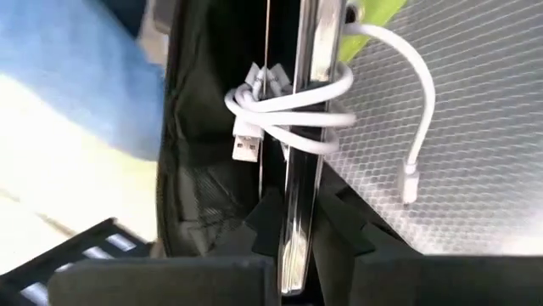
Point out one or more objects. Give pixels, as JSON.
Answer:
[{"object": "coiled white cable", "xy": [293, 119]}, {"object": "translucent mesh pouch", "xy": [457, 153]}, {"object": "backpack", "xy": [191, 195]}]

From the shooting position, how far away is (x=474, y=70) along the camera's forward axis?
13.1cm

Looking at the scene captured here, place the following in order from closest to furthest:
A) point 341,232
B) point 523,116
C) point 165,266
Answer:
point 165,266 → point 341,232 → point 523,116

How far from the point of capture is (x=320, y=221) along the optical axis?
0.086 metres

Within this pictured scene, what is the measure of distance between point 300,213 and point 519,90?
4.90 inches

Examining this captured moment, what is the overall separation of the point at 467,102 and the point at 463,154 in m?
0.026

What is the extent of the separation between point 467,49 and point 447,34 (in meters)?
0.012

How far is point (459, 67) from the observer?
0.133m

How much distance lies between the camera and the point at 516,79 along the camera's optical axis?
0.422 ft

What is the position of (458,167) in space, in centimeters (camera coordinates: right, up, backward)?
(9.7, -0.7, -14.1)

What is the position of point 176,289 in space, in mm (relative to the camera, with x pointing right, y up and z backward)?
(-12, -17, -35)

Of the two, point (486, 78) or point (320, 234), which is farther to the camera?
point (486, 78)

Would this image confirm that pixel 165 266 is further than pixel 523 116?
No

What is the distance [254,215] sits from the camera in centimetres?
7.8

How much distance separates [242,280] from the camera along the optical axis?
35mm

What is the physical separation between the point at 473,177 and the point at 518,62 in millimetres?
58

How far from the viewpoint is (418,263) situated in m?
0.040

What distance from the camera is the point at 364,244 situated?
62 mm
